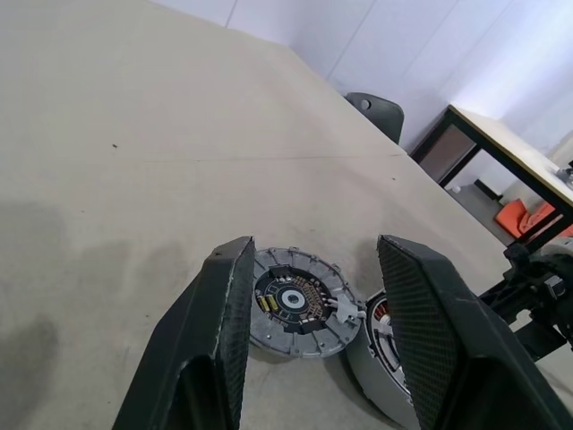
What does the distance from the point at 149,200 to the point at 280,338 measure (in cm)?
13.1

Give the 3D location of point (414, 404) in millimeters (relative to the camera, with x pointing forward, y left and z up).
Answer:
(82, -30, -44)

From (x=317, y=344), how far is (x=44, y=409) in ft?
0.428

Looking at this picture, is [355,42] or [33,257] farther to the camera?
[355,42]

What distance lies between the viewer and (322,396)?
19.9 centimetres

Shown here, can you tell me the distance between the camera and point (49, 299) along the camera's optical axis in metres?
0.165

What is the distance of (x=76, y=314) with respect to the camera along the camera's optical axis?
0.167 metres

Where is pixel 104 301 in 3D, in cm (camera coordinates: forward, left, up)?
(17.9, 9.2, -4.3)

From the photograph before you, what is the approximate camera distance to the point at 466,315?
0.064 m

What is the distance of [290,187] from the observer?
357 millimetres

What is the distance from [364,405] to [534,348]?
13.8cm

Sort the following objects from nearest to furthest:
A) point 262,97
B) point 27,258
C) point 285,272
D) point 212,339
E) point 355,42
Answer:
point 212,339, point 27,258, point 285,272, point 262,97, point 355,42

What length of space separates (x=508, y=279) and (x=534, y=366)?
24.3cm

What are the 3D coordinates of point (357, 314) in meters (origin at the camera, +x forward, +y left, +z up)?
(0.222, -0.045, -0.061)

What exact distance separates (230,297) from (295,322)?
145 millimetres

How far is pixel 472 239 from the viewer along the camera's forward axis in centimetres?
51.5

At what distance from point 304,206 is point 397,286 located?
0.253 metres

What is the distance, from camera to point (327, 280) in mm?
238

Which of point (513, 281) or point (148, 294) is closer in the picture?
point (148, 294)

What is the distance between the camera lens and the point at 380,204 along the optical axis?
17.27 inches

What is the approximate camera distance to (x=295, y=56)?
2.589 feet

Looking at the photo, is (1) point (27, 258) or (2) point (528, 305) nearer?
(1) point (27, 258)

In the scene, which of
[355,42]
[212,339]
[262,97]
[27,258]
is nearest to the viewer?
[212,339]
